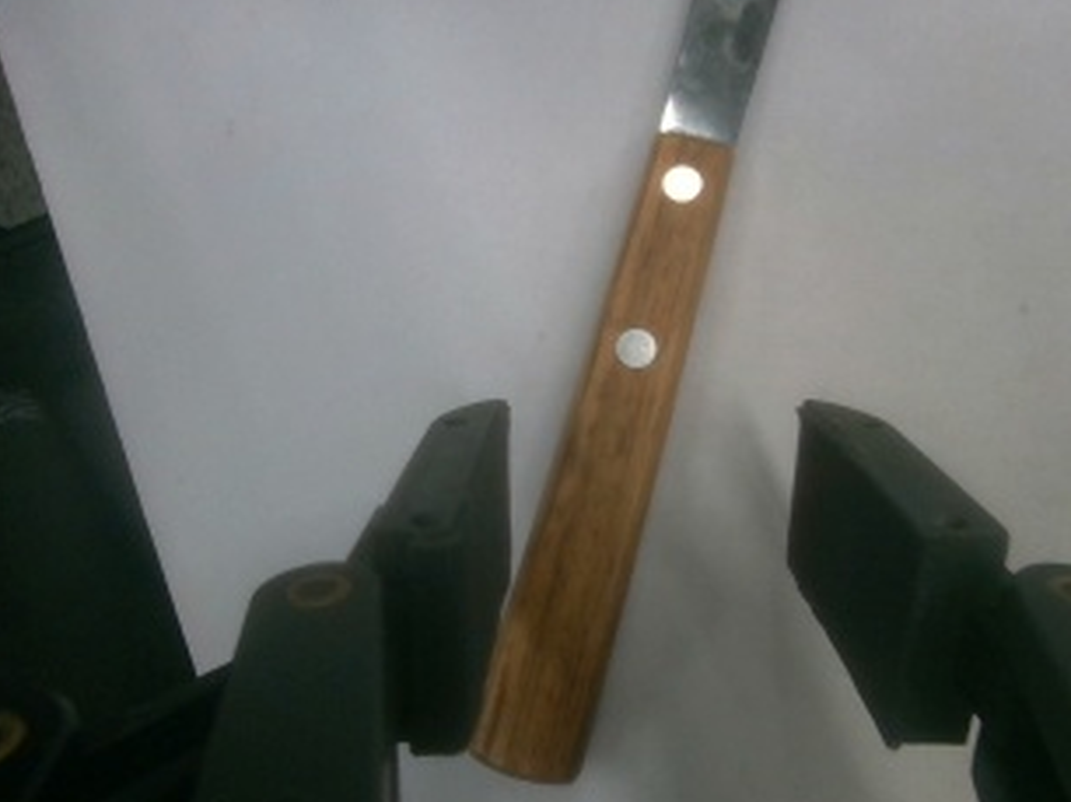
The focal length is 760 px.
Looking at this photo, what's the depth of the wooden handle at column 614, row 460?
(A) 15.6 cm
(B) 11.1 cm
(B)
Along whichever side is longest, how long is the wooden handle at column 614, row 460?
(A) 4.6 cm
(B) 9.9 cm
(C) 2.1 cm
(B)
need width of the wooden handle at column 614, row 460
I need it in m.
0.014 m
